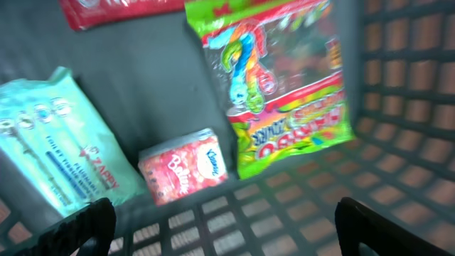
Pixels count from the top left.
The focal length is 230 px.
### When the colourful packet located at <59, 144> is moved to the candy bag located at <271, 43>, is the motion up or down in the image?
up

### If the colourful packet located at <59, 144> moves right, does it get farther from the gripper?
no

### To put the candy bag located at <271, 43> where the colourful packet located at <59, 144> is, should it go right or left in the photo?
left

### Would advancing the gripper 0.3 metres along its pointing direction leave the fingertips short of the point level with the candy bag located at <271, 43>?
no

